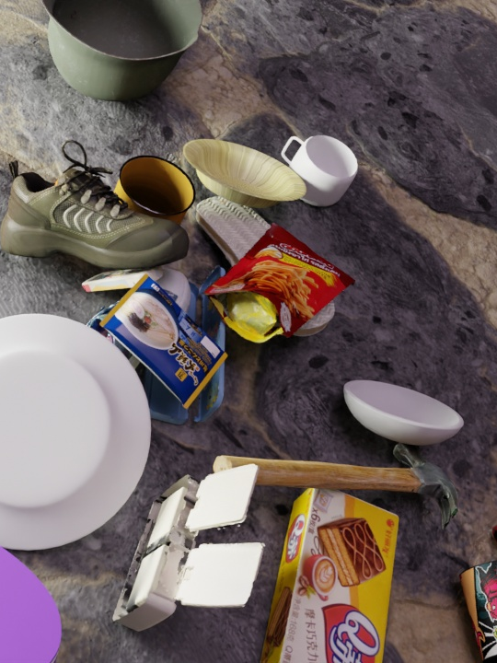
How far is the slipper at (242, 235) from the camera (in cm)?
113.9
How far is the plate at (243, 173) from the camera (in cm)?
121.0
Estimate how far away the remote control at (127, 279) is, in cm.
101.5
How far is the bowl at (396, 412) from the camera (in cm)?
105.1
